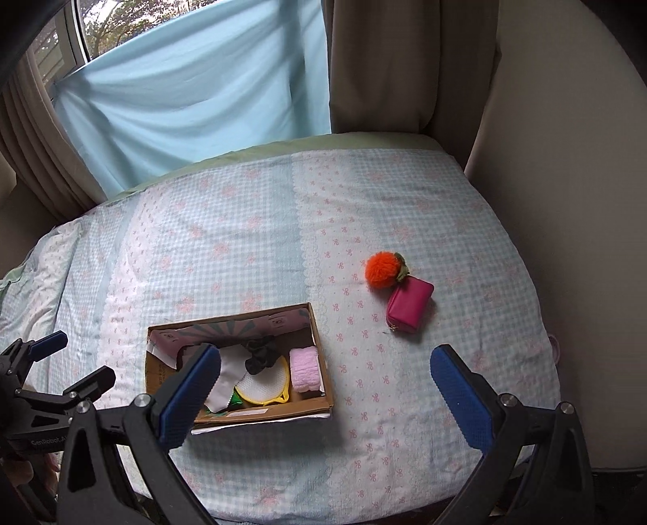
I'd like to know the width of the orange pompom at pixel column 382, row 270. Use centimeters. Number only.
8.5

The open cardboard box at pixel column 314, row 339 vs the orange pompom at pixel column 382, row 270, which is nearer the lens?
open cardboard box

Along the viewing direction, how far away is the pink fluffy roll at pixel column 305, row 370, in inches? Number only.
15.2

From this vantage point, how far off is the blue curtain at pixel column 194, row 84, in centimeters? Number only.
65.8

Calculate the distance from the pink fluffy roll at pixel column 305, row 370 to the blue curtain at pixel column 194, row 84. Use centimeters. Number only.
106.9

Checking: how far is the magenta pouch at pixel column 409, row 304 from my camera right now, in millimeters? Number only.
436

